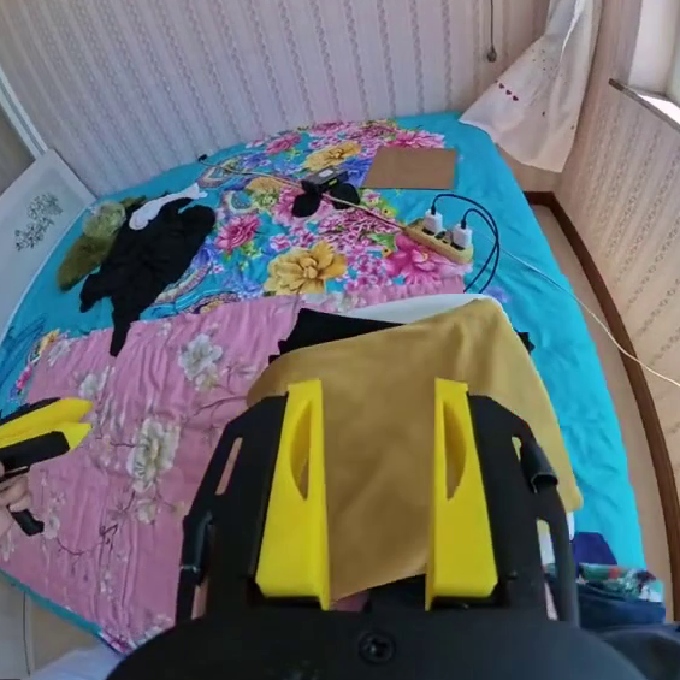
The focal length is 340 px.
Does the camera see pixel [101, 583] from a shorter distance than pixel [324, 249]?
yes
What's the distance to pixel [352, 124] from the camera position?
approximately 1.311 m
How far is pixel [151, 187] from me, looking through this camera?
approximately 1.492 m
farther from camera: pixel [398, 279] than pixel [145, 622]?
yes
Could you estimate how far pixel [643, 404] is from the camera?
approximately 0.896 m
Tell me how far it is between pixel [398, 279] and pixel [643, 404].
approximately 1.030 m
